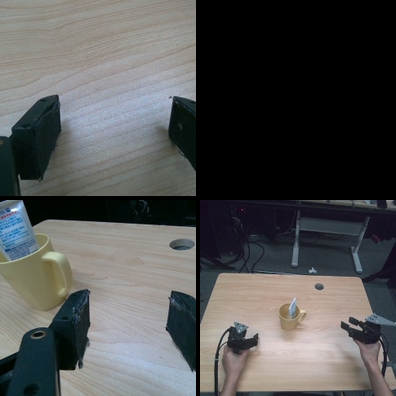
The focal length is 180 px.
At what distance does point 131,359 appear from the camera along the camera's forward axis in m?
0.204

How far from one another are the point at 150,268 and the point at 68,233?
1.047ft

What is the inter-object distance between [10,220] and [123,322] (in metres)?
0.197

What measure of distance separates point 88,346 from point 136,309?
8.8cm

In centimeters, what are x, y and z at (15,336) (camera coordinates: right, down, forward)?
(-12.5, 5.9, 28.1)

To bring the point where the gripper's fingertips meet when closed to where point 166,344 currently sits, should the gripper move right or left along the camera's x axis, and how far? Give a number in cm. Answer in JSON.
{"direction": "right", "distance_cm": 6.3}

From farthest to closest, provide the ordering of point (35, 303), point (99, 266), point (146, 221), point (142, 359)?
point (146, 221), point (99, 266), point (35, 303), point (142, 359)

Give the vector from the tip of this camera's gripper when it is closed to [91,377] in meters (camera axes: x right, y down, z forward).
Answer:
(-0.026, 0.084, 0.091)

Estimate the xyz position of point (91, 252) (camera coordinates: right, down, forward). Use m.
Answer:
(-0.013, -0.106, 0.419)

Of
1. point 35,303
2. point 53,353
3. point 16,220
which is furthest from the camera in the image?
point 35,303

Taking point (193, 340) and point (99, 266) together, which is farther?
point (99, 266)

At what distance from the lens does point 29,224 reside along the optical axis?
9.64 inches

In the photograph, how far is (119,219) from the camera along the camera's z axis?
1514mm

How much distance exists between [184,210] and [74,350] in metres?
1.598

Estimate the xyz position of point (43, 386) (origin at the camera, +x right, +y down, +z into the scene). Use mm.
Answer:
(-14, 24, 49)

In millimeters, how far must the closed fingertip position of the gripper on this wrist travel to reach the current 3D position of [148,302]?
160

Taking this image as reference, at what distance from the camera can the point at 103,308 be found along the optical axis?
0.908 ft

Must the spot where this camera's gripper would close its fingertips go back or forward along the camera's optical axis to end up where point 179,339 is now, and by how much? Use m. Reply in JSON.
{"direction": "back", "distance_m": 0.024}

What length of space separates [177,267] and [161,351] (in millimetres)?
170

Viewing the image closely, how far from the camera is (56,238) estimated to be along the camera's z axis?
0.539 m

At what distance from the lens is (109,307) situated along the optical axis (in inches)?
10.81

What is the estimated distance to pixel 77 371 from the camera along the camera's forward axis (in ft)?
0.696

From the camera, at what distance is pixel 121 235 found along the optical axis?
45.1 centimetres

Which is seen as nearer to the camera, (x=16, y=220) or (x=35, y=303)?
(x=16, y=220)

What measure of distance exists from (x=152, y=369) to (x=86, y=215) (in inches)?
65.50

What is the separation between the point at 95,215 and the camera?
61.81 inches

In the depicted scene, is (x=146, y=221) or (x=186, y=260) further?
(x=146, y=221)
